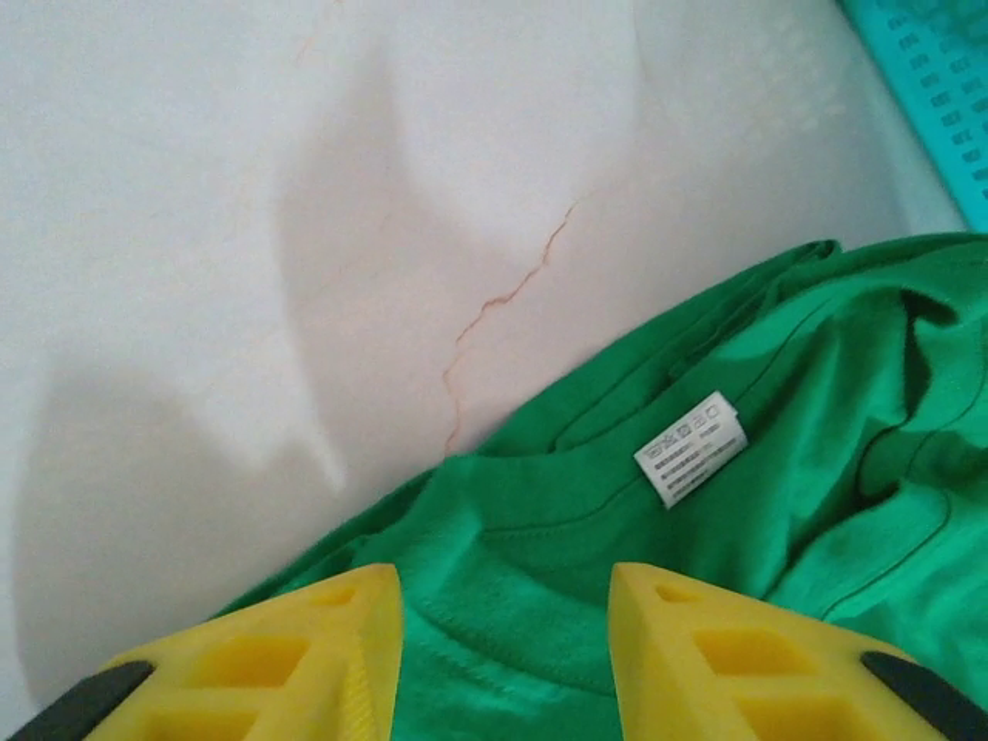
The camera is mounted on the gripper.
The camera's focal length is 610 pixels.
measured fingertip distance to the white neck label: 3.9 inches
